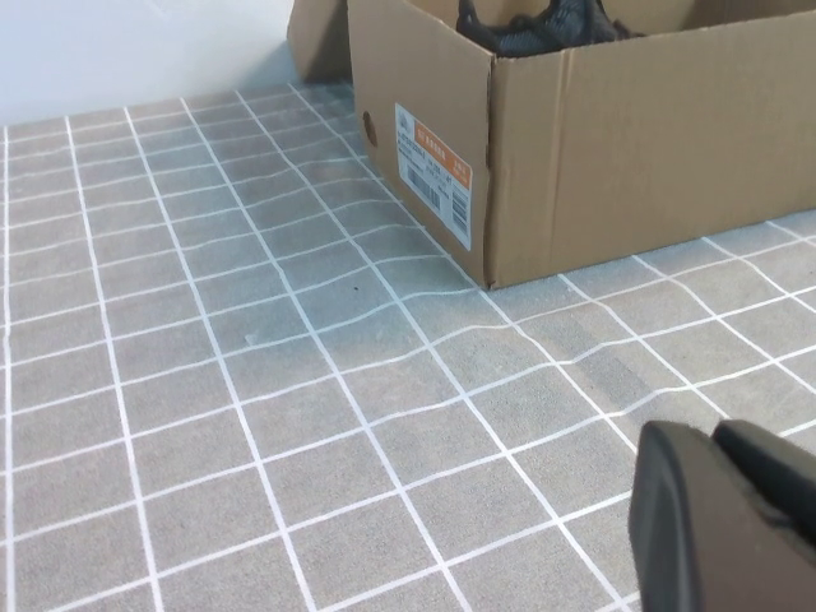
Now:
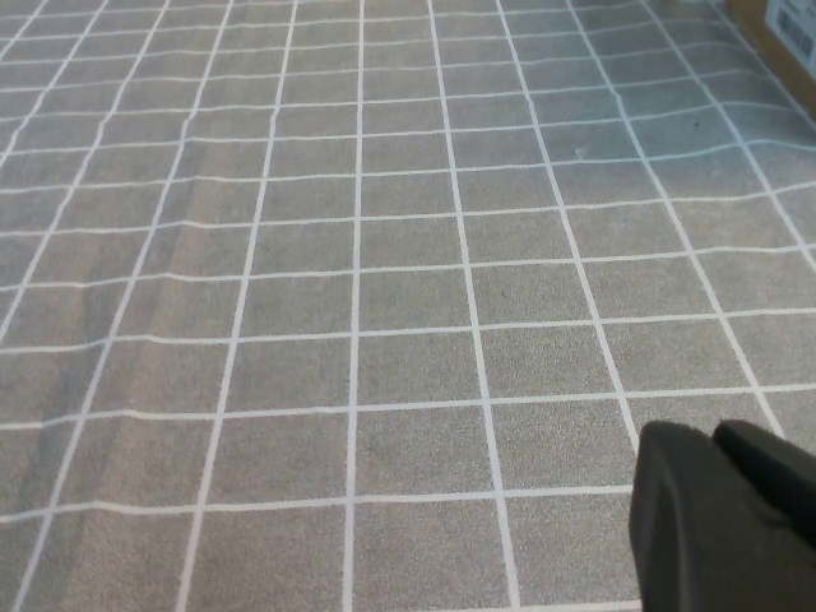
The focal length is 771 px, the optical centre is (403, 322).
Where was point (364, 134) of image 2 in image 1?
[13, 362]
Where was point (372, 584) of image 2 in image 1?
out of view
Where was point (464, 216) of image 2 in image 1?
[133, 438]
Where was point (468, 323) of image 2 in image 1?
[145, 573]
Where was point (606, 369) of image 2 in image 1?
[297, 587]
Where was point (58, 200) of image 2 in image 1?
out of view
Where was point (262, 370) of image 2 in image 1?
out of view
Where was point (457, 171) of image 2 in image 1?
[122, 386]
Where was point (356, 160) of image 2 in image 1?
[5, 396]
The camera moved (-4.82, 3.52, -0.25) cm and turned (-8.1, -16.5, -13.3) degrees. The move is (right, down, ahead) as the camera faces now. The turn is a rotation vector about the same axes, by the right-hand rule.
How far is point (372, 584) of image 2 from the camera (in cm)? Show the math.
Same point in image 1: out of view, so can't triangulate
Estimated depth ≈ 23.1 cm
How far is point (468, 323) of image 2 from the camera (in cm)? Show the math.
Same point in image 1: (145, 573)
Lens distortion: small
Corrected for the turn = (145, 573) rotated by (8.1, 16.5, 13.3) degrees = (345, 411)
Shift in x = 345 - 468 = -123 px
Pixels from centre = 345 - 403 = -58 px
Depth = (focal length · move right - pixels from centre · move ahead) / shift = (771 · (-4.82) - (-58) · (-0.25)) / (-123) = (-3716.22 - 14.5) / (-123) = -3730.72 / (-123) = 30.3 cm
